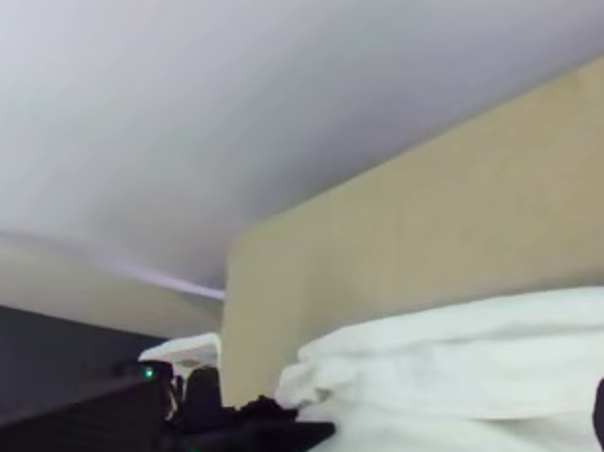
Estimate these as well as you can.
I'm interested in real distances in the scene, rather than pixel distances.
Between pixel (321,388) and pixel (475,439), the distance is 21 centimeters.
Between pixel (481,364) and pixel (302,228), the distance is 36 centimeters.
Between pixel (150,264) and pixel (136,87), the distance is 65 centimeters.
